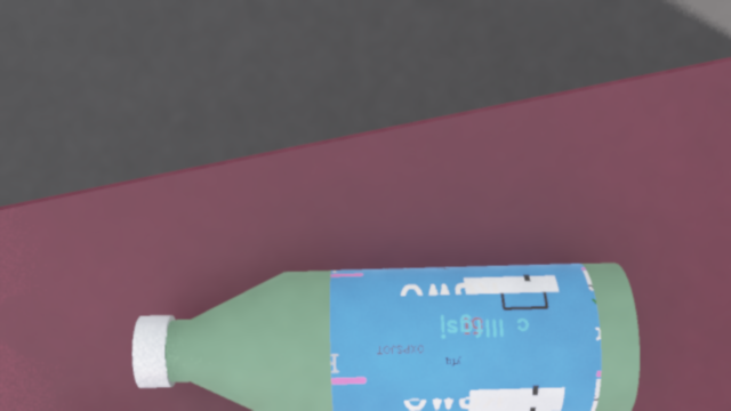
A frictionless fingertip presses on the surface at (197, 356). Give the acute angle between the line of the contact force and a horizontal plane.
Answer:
roughly 64°
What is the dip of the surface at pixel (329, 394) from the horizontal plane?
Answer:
roughly 32°
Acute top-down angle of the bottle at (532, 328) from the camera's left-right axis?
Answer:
roughly 2°
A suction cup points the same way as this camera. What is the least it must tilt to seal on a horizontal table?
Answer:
roughly 4°
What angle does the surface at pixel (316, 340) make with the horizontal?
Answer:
roughly 7°
